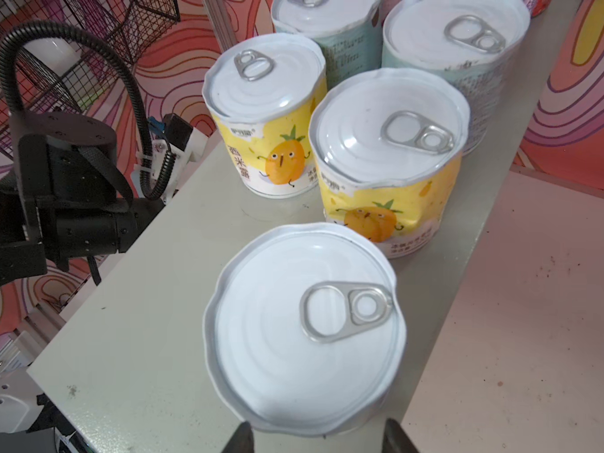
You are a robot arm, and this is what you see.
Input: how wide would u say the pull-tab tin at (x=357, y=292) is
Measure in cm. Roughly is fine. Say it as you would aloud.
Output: two centimetres
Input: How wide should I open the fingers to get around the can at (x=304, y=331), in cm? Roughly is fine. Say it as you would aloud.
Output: seven centimetres
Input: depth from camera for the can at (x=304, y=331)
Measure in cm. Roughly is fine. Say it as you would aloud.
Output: eleven centimetres
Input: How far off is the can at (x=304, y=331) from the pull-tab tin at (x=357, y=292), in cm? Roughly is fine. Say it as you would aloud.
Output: two centimetres
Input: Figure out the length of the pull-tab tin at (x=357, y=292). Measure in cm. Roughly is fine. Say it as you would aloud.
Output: three centimetres
